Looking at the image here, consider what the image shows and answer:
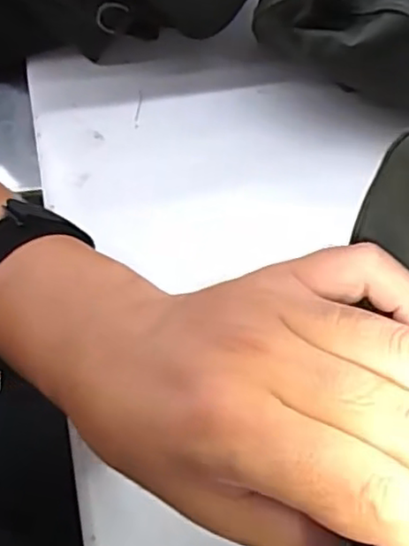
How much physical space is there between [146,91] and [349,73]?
168 mm

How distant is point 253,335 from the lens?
0.643 feet

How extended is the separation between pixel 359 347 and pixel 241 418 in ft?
0.131

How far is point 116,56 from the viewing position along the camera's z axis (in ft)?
1.795

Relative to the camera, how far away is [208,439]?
0.184 meters

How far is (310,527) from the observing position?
20.8 centimetres

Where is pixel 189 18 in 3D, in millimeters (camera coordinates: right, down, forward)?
(-12, -213, 520)

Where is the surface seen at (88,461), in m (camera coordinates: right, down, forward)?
(-0.059, 0.094, 0.347)

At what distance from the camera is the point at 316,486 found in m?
0.172

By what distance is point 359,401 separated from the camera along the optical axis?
181mm

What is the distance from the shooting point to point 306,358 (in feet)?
0.624

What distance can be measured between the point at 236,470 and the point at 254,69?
425 millimetres

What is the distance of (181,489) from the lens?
21.6 centimetres

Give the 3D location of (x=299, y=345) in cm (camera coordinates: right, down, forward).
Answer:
(2.8, 2.0, 19.4)

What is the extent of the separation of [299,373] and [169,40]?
428 millimetres

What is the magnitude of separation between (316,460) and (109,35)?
44.6 cm

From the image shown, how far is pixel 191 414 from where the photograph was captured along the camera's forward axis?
0.619 ft
